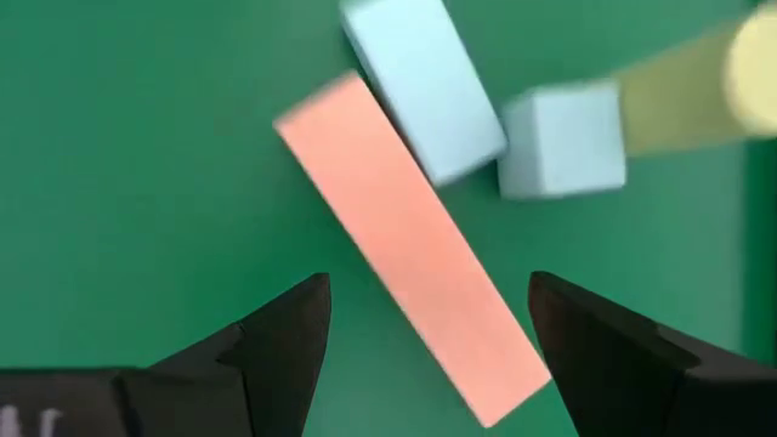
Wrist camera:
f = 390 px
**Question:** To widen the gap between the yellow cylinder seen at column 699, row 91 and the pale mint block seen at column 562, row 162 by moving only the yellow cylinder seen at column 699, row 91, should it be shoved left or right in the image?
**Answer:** right

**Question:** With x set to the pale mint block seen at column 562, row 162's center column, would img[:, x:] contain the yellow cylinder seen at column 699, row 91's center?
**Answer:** yes

